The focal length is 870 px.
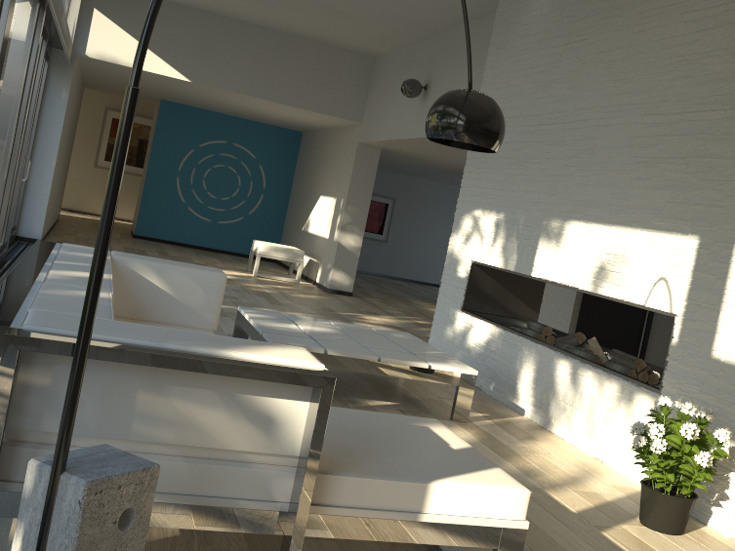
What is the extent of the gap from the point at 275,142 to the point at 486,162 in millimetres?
7844

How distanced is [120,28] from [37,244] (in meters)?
6.76

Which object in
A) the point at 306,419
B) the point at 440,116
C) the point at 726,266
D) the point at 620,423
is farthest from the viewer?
the point at 620,423

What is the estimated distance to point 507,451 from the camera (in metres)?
4.53

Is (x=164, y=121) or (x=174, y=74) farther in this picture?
(x=164, y=121)

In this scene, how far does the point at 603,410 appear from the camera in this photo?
4.75 metres

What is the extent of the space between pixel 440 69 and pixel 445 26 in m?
0.42

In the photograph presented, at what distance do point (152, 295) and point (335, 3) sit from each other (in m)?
5.22

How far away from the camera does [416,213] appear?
52.8 feet

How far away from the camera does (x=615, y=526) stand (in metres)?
3.59

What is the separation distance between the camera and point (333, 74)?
10.8 m

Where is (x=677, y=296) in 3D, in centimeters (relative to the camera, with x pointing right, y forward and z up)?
(156, 428, -11)

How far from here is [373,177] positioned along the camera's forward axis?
36.3 ft

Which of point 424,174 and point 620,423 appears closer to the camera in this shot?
point 620,423

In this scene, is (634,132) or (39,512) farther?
(634,132)

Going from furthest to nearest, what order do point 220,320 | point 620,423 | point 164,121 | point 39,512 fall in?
1. point 164,121
2. point 220,320
3. point 620,423
4. point 39,512

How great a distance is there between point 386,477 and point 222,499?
0.44 metres

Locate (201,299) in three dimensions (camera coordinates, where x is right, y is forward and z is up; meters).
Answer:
(-0.78, 4.16, -0.11)

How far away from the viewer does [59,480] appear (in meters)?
1.66

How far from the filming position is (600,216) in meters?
5.08

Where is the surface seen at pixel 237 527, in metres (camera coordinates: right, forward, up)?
(-0.33, 2.27, -0.65)

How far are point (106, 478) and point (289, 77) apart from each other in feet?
30.8

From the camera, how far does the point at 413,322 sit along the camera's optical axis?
31.7 feet
